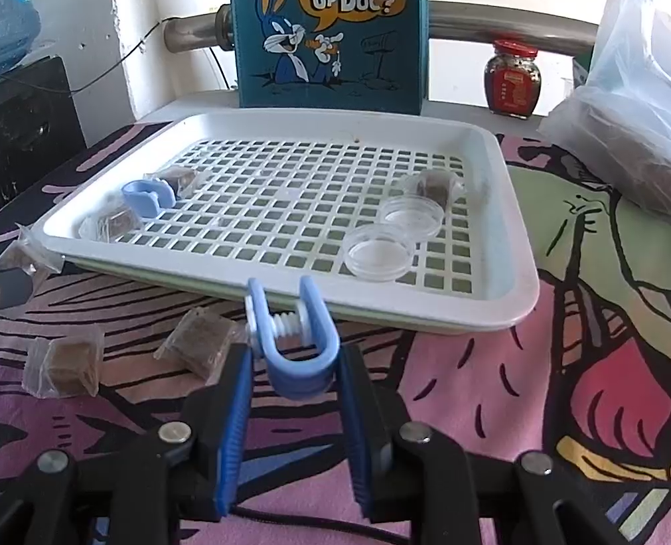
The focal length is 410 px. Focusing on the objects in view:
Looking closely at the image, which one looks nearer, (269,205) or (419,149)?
(269,205)

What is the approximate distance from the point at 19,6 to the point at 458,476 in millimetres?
650

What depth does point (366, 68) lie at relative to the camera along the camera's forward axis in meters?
0.474

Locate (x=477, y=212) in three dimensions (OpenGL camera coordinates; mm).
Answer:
(99, 40, -269)

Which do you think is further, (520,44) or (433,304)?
(520,44)

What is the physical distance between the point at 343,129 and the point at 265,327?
294 millimetres

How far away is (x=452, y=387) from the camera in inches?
7.03

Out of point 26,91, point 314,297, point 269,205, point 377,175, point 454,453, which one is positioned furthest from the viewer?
point 26,91

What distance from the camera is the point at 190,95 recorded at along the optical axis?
2.018ft

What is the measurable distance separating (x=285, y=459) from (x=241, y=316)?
8.8 cm

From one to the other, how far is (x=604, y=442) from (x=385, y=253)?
0.513ft

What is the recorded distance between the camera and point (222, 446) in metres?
0.072

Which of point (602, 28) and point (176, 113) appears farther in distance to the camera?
point (176, 113)

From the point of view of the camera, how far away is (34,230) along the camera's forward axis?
0.738 ft

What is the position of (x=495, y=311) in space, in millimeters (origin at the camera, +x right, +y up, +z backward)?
(69, -17, -167)

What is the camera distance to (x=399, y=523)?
0.429 feet

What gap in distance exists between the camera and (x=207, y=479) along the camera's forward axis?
0.067 metres

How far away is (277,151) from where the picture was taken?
1.191 ft

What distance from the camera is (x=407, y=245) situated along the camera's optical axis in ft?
0.770

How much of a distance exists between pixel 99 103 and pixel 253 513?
0.637 m

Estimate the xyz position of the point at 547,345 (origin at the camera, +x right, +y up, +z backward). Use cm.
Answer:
(11.2, -3.9, -19.2)

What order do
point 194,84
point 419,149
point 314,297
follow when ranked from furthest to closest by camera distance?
point 194,84 > point 419,149 > point 314,297

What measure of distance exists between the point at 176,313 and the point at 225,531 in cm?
12.8
